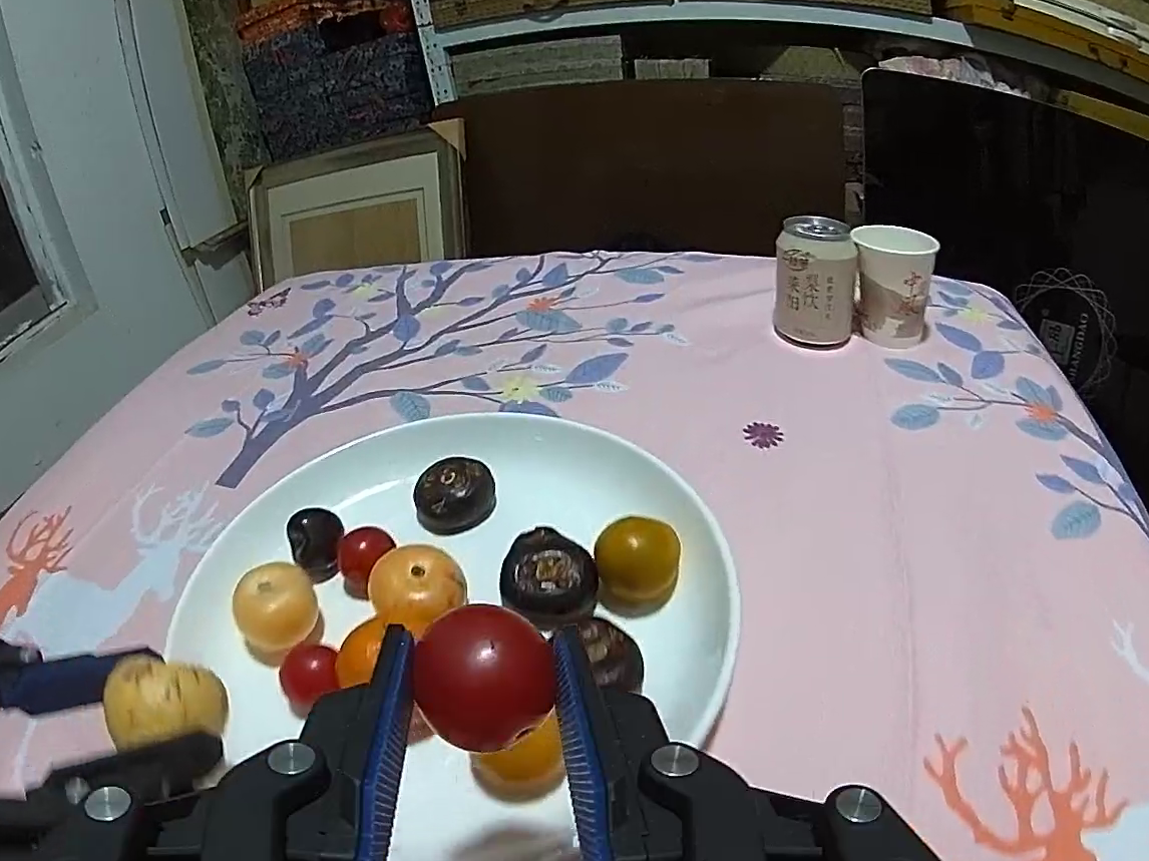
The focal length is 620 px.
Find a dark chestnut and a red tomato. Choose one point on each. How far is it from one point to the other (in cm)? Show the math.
Dark chestnut: pixel (550, 575), depth ≈ 26.2 cm
Red tomato: pixel (483, 671), depth ≈ 11.0 cm
Offset in the image plane ≈ 2.8 cm
Depth offset = 26.2 - 11.0 = 15.2 cm
Distance = √(offset in the image plane² + depth offset²) = √(2.8² + 15.2²) = 15.5 cm
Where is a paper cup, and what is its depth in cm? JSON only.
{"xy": [895, 259], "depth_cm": 35.1}
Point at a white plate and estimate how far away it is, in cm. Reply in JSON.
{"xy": [567, 476], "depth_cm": 32.8}
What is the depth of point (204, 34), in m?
1.22
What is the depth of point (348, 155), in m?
1.35
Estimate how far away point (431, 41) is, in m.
1.15
